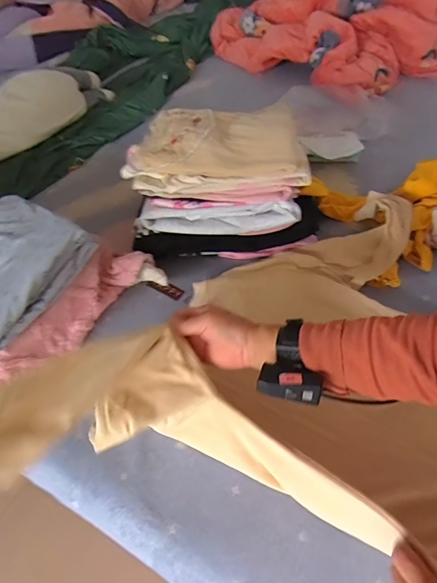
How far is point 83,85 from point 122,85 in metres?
0.132

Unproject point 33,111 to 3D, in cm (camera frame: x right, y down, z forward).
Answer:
(-49.3, -48.1, 105.3)

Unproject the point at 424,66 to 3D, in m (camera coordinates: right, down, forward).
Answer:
(0.692, -0.756, 1.326)

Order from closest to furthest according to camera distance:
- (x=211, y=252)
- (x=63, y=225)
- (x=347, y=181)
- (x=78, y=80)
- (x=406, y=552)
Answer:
(x=406, y=552) → (x=63, y=225) → (x=211, y=252) → (x=347, y=181) → (x=78, y=80)

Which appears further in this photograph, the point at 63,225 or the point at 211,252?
the point at 211,252

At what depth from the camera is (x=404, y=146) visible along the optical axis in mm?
1095

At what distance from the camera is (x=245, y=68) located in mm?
1406

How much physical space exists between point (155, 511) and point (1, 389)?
0.268m

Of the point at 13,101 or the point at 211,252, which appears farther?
the point at 13,101

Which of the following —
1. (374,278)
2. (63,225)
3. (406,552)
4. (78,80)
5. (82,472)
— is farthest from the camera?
(78,80)

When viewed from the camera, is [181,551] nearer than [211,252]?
Yes

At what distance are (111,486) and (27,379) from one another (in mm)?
235

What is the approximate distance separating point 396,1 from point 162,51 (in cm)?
81.7

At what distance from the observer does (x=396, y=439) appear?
0.543 meters

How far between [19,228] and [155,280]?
0.811 feet

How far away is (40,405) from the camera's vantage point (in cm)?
41.3

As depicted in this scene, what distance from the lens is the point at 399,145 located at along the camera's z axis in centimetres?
108.4

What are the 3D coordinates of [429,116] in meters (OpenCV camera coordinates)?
(0.600, -0.498, 1.122)

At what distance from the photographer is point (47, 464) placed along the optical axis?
0.573 metres

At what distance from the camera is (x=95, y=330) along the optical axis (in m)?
0.696

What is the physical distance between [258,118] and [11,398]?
0.638m

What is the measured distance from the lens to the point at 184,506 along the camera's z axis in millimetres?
526

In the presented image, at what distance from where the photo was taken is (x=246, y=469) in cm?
50.9
